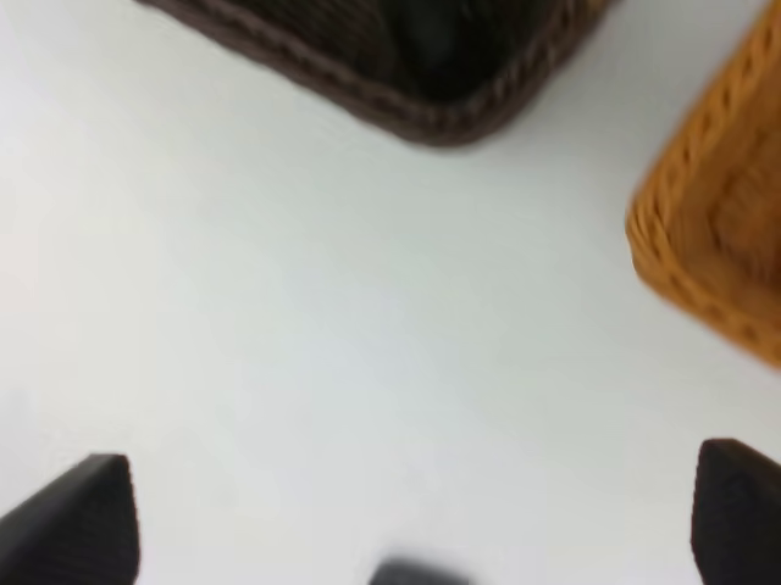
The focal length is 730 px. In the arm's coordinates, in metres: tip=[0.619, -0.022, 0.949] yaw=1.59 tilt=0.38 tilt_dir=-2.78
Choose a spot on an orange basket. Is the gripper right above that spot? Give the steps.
Orange basket: at (713, 238)
Spot straight below the gripper: (460, 345)
Offset right in the picture ≈ 0.101 m
Offset up in the picture ≈ 0.047 m
Picture right, in the arm's axes = (cos(yaw), sin(yaw)) = (cos(1.59), sin(1.59)) = (-0.019, 1.000)
Picture up, in the arm's axes = (-sin(yaw), cos(yaw)) = (-1.000, -0.019)
Move = offset right × picture right + offset up × picture up = 0.101 × (-0.019, 1.000) + 0.047 × (-1.000, -0.019) = (-0.049, 0.100) m
Goal = tip + move = (0.619, -0.022) + (-0.049, 0.100) = (0.570, 0.078) m
Distance to move = √((-0.049)² + 0.100²) = 0.111 m
Lined up (within 0.02 m)? 0.111 ≥ 0.02, so no
